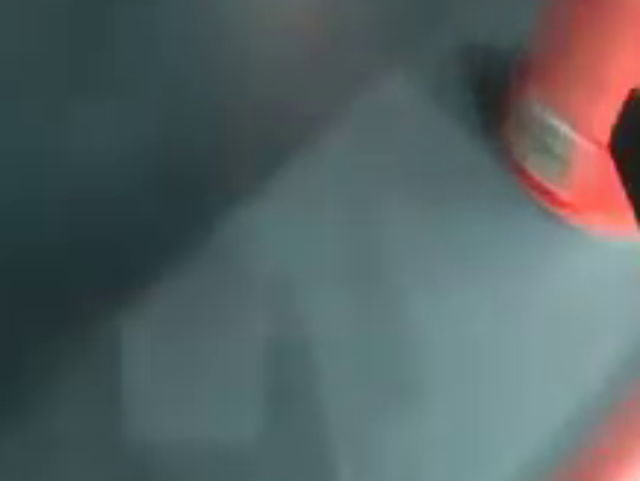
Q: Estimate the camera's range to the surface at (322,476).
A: 11.4 inches
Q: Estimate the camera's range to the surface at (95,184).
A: 12.7 inches
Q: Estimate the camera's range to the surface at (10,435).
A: 11.3 inches
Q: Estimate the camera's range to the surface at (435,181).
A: 12.9 inches
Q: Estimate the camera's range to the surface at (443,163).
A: 13.0 inches
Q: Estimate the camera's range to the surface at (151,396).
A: 11.6 inches
